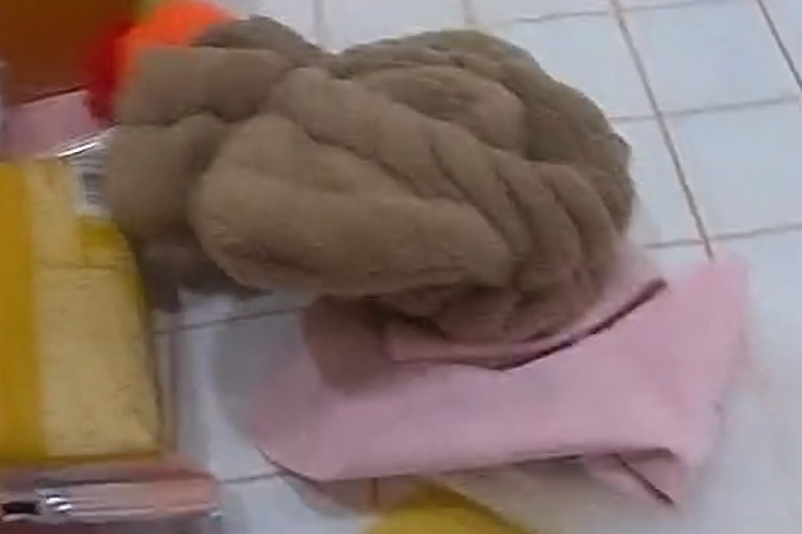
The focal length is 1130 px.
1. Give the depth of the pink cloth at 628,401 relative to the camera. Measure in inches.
10.0
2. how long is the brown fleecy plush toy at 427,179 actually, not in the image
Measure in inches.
5.2
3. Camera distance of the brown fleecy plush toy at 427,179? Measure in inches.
9.4
